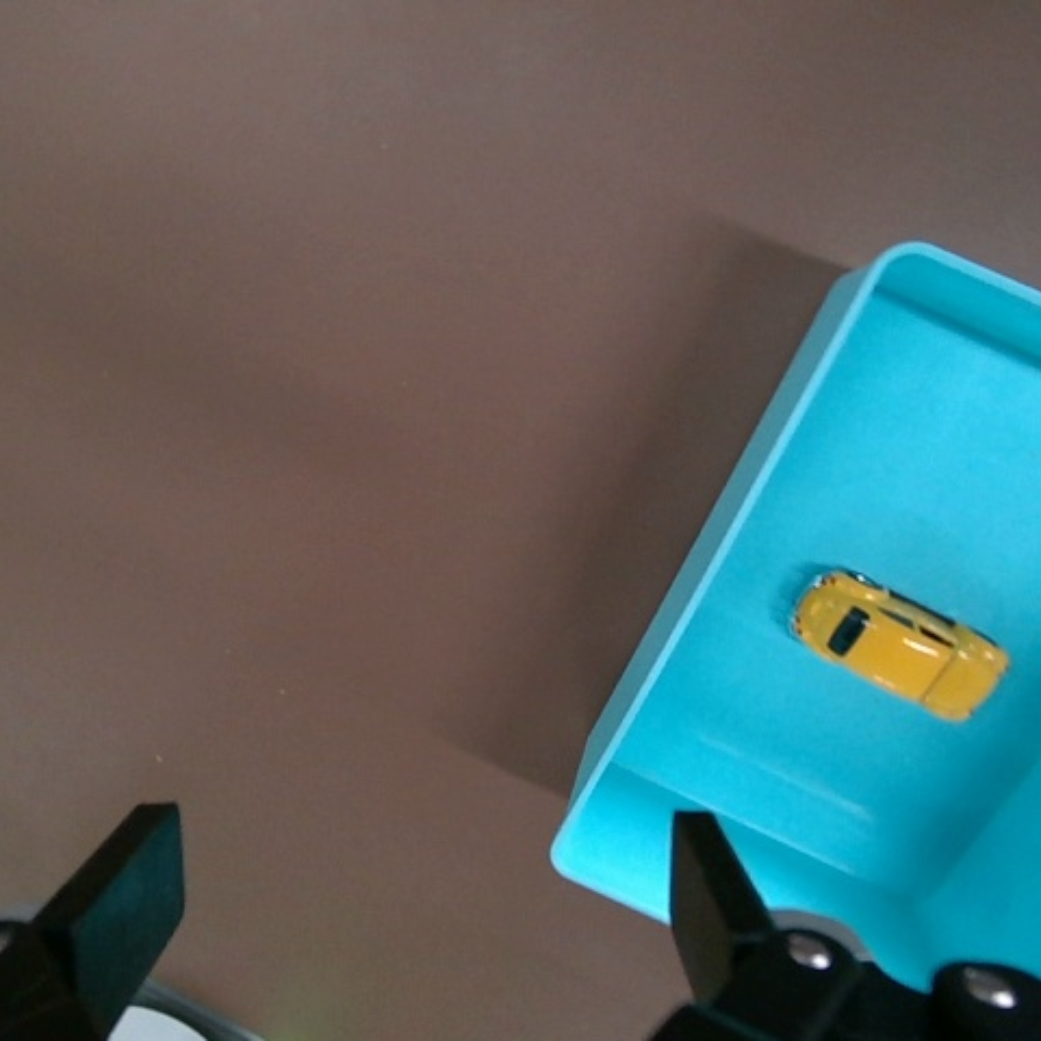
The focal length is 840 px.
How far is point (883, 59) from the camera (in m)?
0.372
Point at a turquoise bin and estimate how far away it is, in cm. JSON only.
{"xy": [964, 443], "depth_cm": 41.2}
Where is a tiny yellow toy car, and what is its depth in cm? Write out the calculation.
Position in the image: (857, 623)
Endpoints: (802, 596), (992, 691)
Size in pixels = sqrt((992 - 802)^2 + (691 - 596)^2) = 212 px
True size ≈ 10.2 cm
Distance = focal length * true size / size in pixels = 840 * 10.2 / 212 = 40.4 cm
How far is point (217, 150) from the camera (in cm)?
43.5
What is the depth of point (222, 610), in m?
0.515
